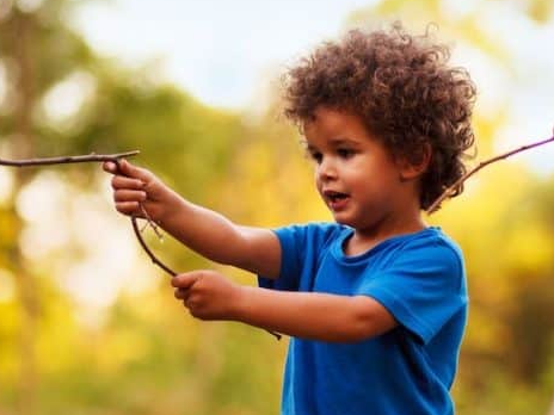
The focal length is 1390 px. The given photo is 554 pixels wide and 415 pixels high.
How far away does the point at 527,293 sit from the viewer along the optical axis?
41.0ft

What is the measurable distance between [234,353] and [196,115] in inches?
98.1

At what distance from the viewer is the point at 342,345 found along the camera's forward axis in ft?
8.68

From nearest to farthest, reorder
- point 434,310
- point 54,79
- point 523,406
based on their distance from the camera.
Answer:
point 434,310 < point 523,406 < point 54,79

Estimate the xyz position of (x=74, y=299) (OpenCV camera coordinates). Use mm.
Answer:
(-1971, 901, 13636)

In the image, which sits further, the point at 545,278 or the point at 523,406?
the point at 545,278

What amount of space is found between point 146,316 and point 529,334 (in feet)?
12.1

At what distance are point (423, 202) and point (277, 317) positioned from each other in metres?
0.61

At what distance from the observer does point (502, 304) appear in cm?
1254

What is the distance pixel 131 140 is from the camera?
11351 mm

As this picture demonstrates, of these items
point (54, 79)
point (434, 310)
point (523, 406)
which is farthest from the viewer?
point (54, 79)

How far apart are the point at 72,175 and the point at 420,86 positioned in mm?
9095

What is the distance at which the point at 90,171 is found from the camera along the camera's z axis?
1174 cm

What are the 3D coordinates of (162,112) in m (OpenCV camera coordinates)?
(-0.95, -0.79, 11.59)

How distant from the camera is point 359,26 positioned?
10.1 feet

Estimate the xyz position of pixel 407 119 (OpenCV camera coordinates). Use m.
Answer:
(0.26, -0.18, 2.79)

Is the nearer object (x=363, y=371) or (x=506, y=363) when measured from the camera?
(x=363, y=371)

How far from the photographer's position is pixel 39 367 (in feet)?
44.8

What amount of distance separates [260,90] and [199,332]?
2.33 metres

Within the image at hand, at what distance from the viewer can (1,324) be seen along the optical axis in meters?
14.3

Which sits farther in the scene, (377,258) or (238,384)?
(238,384)

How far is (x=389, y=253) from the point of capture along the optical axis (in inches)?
104

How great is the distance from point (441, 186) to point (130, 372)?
945 cm
